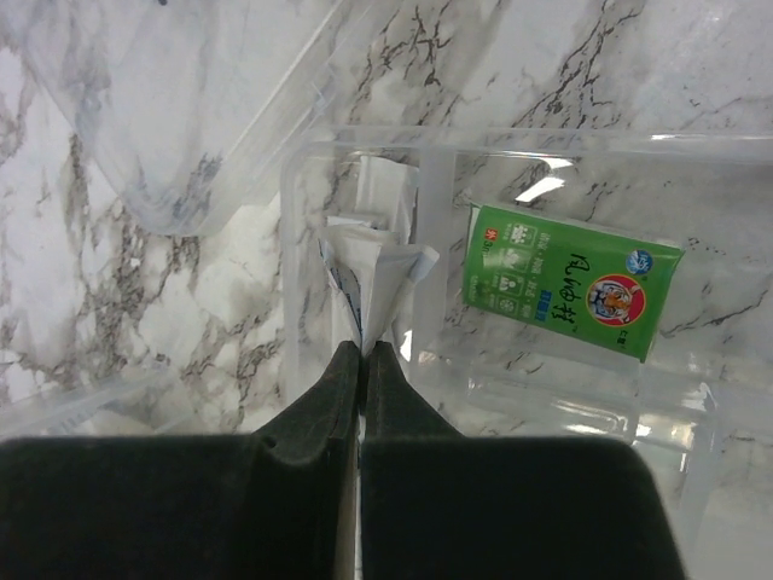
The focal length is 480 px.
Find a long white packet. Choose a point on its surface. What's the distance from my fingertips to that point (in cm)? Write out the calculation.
Where the fingertips would meet: at (370, 355), depth ~ 14.9 cm
Long white packet: at (375, 272), depth ~ 13.8 cm
Forward = object depth - fingertip depth = 13.8 - 14.9 = -1.1 cm
Right of the fingertips ~ 0.2 cm
Down from the fingertips ~ -2.5 cm
Straight-line distance = sqrt(forward**2 + right**2 + down**2) = sqrt((-1.1)**2 + 0.2**2 + (-2.5)**2) = 2.7 cm
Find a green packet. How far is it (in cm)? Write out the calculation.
Location: (592, 284)
Edge pixels: (467, 241), (663, 305)
Size in pixels = sqrt((663 - 467)**2 + (305 - 241)**2) = 206 px
Real size ~ 5.7 cm
Depth = focal length * real size / size in pixels = 480 * 5.7 / 206 = 13.3 cm
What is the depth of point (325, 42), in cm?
17.9
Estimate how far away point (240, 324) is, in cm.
23.5
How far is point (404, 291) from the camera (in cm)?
14.8
